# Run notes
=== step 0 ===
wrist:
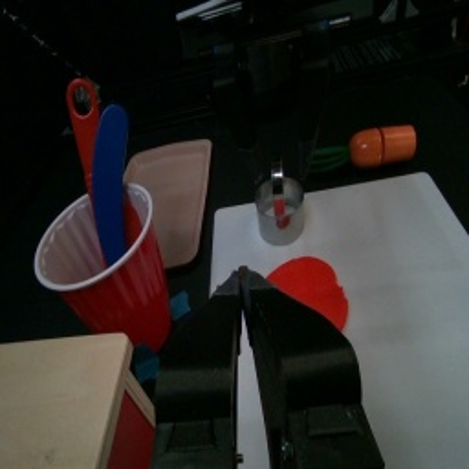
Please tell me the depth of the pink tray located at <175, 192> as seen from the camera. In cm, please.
Estimated at 44.4 centimeters.
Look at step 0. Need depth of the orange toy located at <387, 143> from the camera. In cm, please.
It's roughly 36.1 centimeters from the lens.
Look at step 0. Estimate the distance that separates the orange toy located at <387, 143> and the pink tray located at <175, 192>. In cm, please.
I'd say 30.1 centimeters.
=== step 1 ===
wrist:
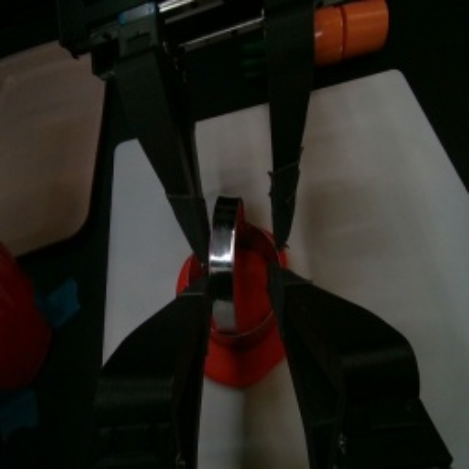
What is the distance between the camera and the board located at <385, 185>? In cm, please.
Depth: 22.5 centimeters.
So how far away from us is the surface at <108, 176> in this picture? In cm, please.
26.6 centimeters or so.
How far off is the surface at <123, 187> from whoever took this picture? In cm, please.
25.6 centimeters or so.
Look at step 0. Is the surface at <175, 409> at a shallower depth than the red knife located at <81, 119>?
yes
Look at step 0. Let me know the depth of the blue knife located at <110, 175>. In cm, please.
That's 25.5 centimeters.
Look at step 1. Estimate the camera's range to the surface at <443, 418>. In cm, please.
It's roughly 16.3 centimeters from the lens.
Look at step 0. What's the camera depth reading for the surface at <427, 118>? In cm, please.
Approximately 42.9 centimeters.
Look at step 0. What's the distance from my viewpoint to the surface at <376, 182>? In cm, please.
The camera is 37.0 centimeters from the surface at <376, 182>.
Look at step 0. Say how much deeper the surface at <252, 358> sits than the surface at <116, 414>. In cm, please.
Looks like 12.0 centimeters.
